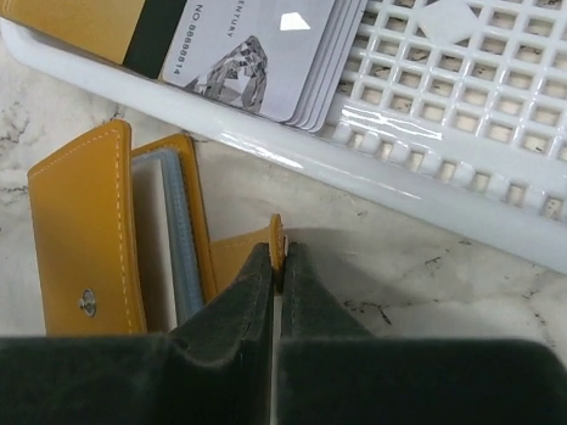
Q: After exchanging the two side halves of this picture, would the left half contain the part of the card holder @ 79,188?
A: no
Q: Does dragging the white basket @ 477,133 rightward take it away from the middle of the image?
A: yes
